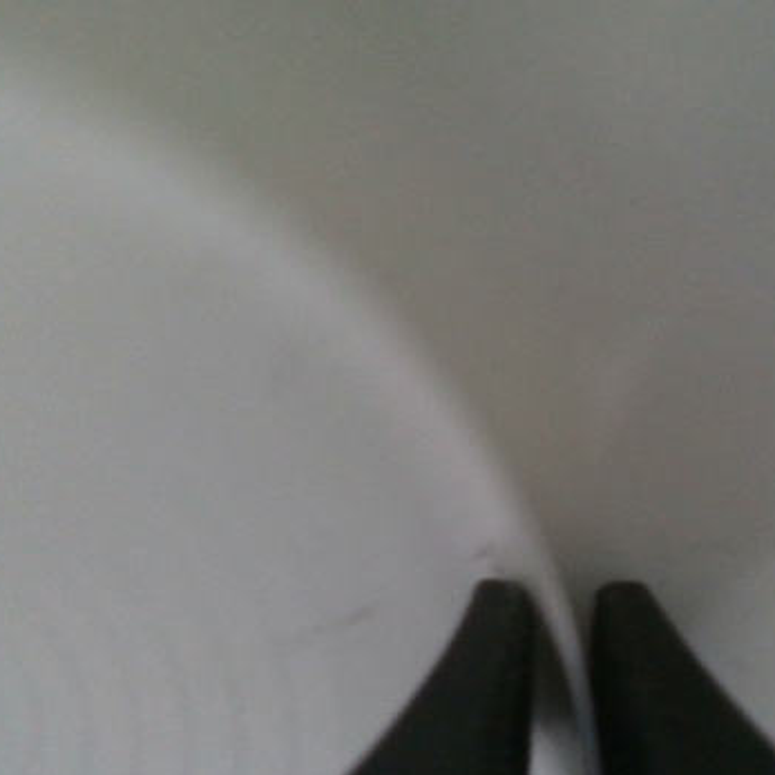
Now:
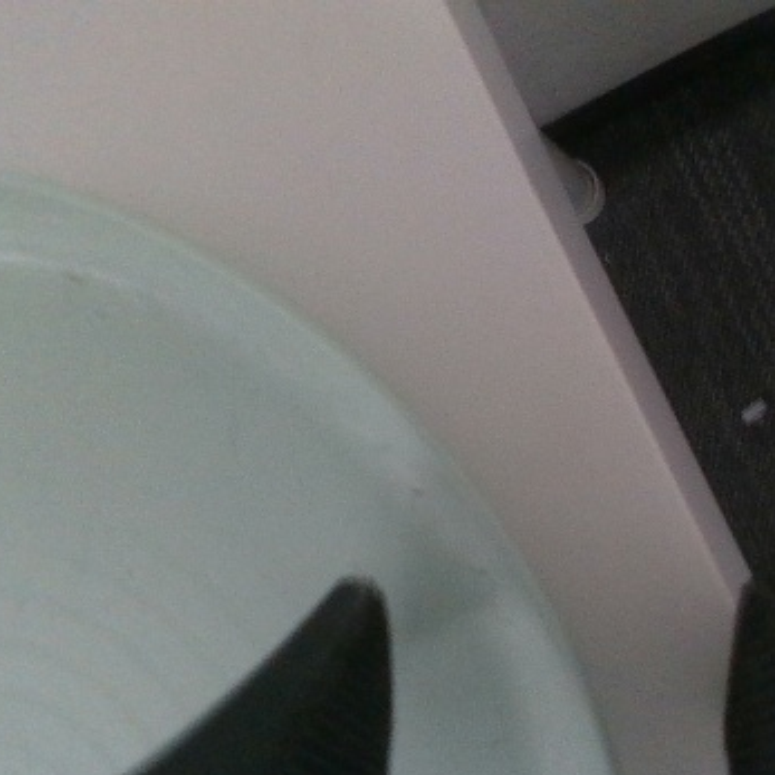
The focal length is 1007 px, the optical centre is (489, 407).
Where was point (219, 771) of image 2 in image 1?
on the gripper
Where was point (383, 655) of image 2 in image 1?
on the gripper
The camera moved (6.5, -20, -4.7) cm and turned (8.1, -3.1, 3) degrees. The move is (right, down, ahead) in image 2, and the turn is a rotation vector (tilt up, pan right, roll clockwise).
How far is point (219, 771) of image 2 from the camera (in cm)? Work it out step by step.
In image 1: it moves with the camera, so can't triangulate
Depth ≈ 7.8 cm
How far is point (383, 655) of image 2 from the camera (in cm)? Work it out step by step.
In image 1: it moves with the camera, so can't triangulate
Depth ≈ 11.5 cm
